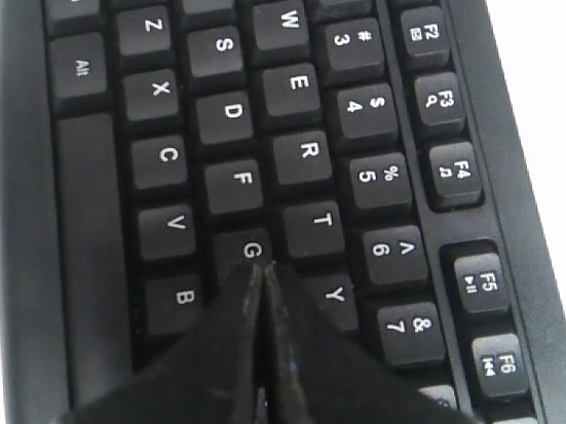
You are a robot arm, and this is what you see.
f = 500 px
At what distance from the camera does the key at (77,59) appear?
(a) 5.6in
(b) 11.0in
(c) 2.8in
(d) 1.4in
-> a
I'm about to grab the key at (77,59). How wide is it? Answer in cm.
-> 1.6cm.
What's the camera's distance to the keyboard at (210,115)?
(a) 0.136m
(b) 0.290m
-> a
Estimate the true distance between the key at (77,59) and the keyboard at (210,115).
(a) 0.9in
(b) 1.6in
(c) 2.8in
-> b
